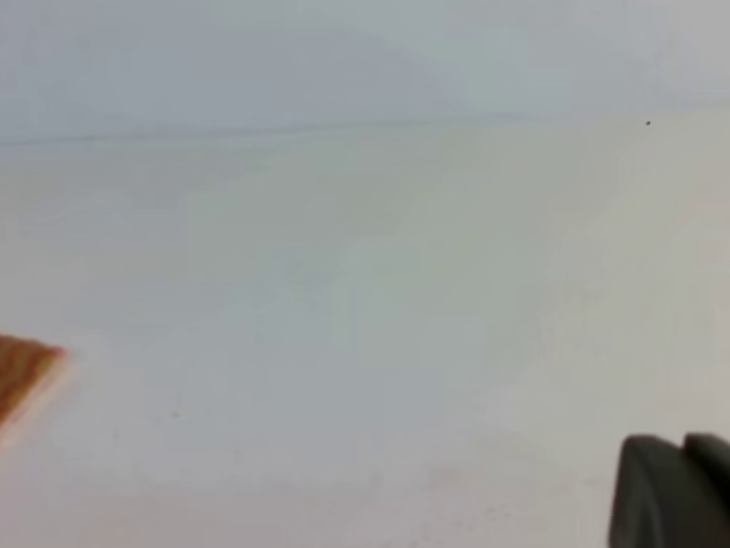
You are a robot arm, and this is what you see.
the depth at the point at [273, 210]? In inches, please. Around 16.2 inches
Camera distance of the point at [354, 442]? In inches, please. Around 11.3 inches
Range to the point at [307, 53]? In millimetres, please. Around 467 millimetres
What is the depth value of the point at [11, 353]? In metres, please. Around 0.322 metres
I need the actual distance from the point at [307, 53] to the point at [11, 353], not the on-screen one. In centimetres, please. Around 24.0 centimetres
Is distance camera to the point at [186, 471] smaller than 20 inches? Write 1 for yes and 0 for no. 1
